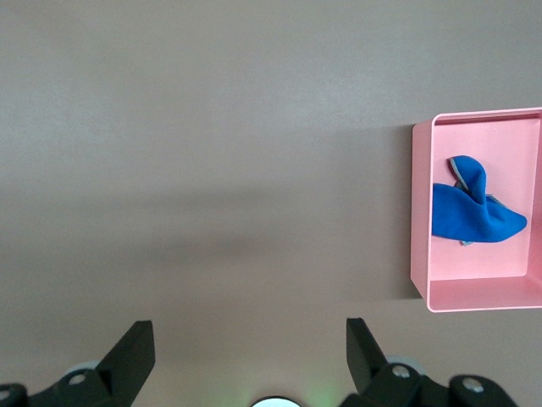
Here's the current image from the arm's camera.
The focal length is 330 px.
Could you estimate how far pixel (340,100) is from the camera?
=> 57.7 centimeters
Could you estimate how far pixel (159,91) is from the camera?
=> 58.5 centimeters
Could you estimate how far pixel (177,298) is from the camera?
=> 66.5 centimeters
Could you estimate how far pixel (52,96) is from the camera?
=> 59.5 centimeters
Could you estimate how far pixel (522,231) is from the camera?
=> 61.2 centimeters
